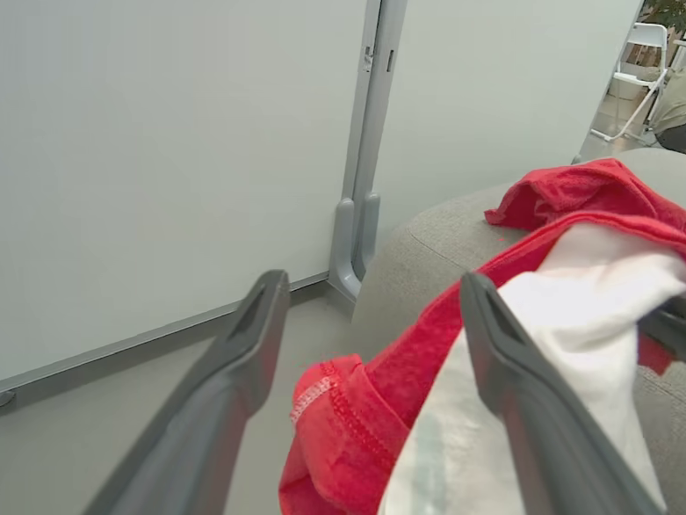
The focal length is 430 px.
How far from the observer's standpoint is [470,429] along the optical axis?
0.109 m

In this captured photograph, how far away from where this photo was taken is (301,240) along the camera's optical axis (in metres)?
0.779

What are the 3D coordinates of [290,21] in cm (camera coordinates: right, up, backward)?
(-6.9, 31.4, -57.0)

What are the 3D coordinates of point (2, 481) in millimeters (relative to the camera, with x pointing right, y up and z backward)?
(-418, -275, -519)

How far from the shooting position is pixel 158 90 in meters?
0.510

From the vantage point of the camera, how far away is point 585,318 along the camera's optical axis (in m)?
0.109

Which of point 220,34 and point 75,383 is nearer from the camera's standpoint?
point 220,34

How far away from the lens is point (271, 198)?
2.262 ft

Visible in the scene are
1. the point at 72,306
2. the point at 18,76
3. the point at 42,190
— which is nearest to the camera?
the point at 18,76

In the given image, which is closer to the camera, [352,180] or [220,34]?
[220,34]

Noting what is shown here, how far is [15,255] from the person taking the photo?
49.5 centimetres

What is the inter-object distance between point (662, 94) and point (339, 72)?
2.561 meters

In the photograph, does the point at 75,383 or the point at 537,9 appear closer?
the point at 75,383

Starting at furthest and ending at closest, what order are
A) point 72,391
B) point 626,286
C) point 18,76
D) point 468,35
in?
point 468,35 → point 72,391 → point 18,76 → point 626,286

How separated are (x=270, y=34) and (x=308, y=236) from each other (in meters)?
0.338

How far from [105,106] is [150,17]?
0.109 meters

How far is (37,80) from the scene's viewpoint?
1.414 feet

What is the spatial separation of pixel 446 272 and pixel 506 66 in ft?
2.115

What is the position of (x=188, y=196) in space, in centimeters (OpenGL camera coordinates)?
(-21.1, 8.4, -59.8)

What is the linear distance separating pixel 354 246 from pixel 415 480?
762 mm

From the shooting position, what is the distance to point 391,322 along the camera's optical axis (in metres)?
0.525

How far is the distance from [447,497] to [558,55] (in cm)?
116.3

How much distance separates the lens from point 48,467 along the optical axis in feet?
1.782
